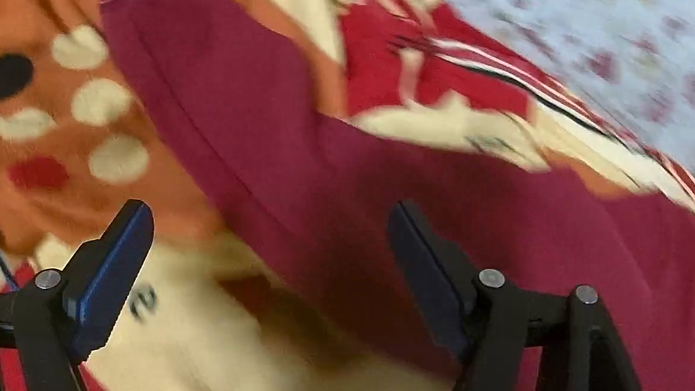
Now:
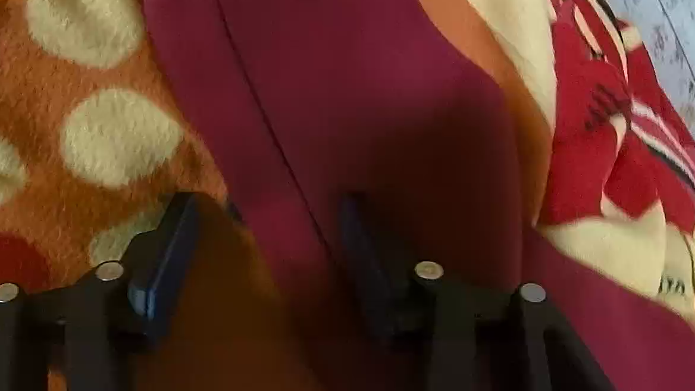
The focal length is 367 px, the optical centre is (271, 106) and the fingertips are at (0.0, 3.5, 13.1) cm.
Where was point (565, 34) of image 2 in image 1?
[365, 9]
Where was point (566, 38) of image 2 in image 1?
[363, 12]
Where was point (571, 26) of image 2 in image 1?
[372, 4]
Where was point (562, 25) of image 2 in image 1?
[363, 5]
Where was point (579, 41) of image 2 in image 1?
[378, 11]
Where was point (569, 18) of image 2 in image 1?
out of view
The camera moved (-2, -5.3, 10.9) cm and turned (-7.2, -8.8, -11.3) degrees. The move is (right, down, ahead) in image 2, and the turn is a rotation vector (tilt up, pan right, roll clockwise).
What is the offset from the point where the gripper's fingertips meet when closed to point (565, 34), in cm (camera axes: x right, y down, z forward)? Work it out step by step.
In image 1: (365, 9)
Lens distortion: too large to triangulate
Depth ≈ 14.0 cm
Right of the camera ≈ 15.1 cm
Down from the camera ≈ -3.7 cm
From the fingertips = (right, down, depth) - fingertips = (15.1, -3.7, 14.0) - (0.0, 3.5, 13.1) = (15.1, -7.2, 0.9) cm
Between the fingers? no
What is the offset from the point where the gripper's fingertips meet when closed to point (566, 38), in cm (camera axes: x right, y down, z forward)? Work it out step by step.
In image 1: (363, 12)
Lens distortion: too large to triangulate
Depth ≈ 13.9 cm
Right of the camera ≈ 15.0 cm
Down from the camera ≈ -3.5 cm
From the fingertips = (right, down, depth) - fingertips = (15.0, -3.5, 13.9) - (0.0, 3.5, 13.1) = (15.0, -7.0, 0.8) cm
Between the fingers? no
